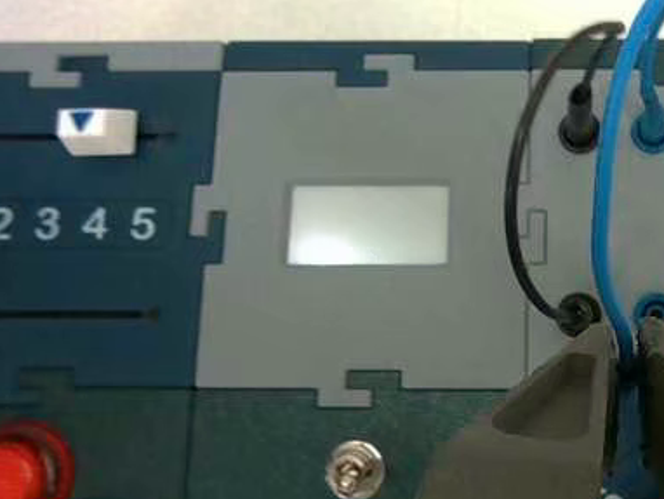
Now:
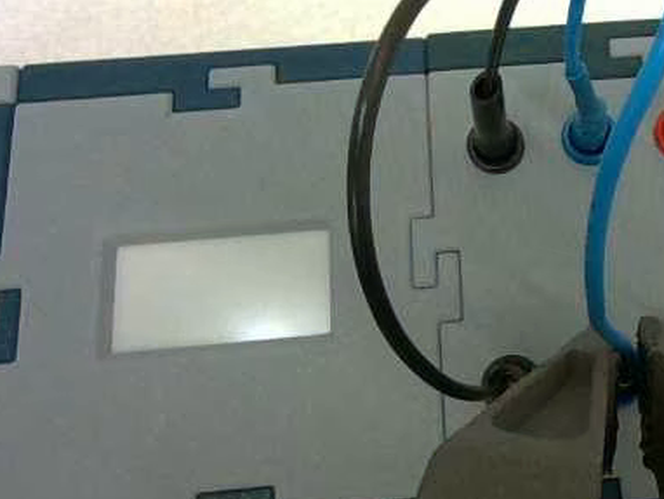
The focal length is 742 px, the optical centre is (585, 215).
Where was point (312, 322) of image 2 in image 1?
[433, 254]
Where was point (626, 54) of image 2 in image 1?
out of view
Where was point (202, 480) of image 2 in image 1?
[352, 361]
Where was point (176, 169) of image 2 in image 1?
[338, 131]
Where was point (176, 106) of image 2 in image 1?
[339, 82]
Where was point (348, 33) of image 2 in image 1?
[455, 13]
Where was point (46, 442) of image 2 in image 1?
[243, 323]
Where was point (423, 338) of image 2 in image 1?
[515, 273]
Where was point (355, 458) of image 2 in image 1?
[460, 356]
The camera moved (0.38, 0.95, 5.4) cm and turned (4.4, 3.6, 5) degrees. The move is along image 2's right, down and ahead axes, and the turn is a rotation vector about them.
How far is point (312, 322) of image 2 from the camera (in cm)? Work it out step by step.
In image 1: (433, 254)
Lens distortion: small
Without the rotation = (433, 254) rotated by (-4.4, -3.6, -5) degrees = (389, 328)
Parallax in x = 389 - 312 = 77 px
Pixels from centre = 389 - 585 = -196 px
Depth = (focal length * move right - pixels from centre * move ahead) / parallax = (742 * 0.38 - (-196) * 5.4) / 77 = (281.96 - (-1058.4)) / 77 = 1340.36 / 77 = 17.4 cm
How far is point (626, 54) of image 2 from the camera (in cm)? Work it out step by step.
In image 1: out of view, so can't triangulate
Depth: about 18.7 cm
